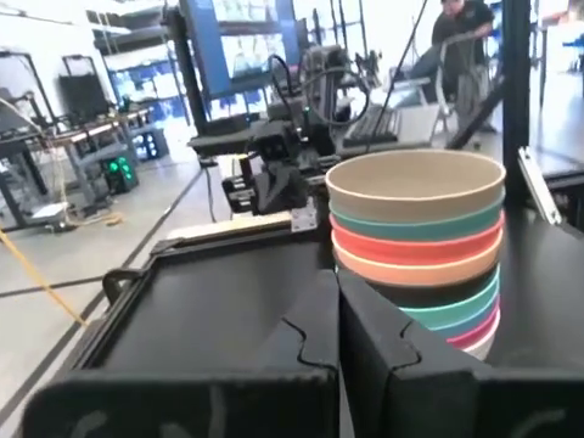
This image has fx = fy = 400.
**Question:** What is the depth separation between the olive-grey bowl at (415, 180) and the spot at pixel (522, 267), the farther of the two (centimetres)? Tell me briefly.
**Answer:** It's 15.3 centimetres farther away.

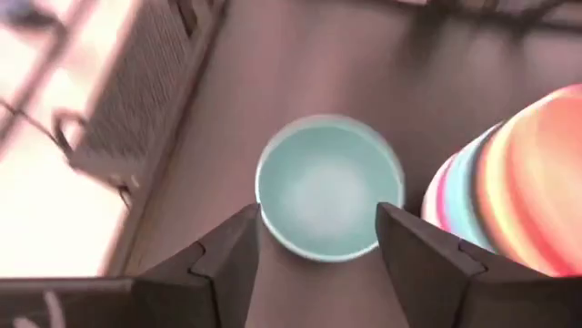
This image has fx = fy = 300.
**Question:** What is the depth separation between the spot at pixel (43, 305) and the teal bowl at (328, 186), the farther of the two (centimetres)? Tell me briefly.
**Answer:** It's 28.9 centimetres farther away.

